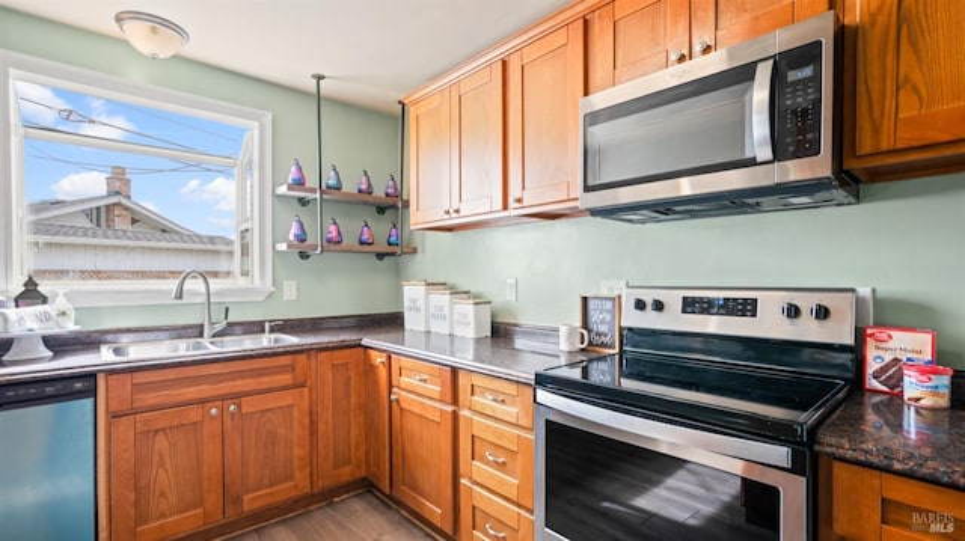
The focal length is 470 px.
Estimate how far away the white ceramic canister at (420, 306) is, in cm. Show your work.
Endpoints: (424, 280), (424, 332)
Physical span ≈ 31.7 cm
Span in the image = 332 - 280 = 52 px
Distance = focal length × physical span / span in the image = 470 × 31.7 / 52 = 286.5 cm
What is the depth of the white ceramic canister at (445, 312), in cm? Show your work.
Endpoints: (448, 289), (448, 334)
Physical span ≈ 26.5 cm
Span in the image = 334 - 289 = 45 px
Distance = focal length × physical span / span in the image = 470 × 26.5 / 45 = 276.8 cm
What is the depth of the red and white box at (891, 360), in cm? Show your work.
Endpoints: (862, 360), (935, 360)
Physical span ≈ 20.8 cm
Span in the image = 935 - 862 = 73 px
Distance = focal length × physical span / span in the image = 470 × 20.8 / 73 = 133.9 cm
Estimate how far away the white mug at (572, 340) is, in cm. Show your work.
Endpoints: (558, 338), (589, 338)
Physical span ≈ 13.7 cm
Span in the image = 589 - 558 = 31 px
Distance = focal length × physical span / span in the image = 470 × 13.7 / 31 = 207.7 cm
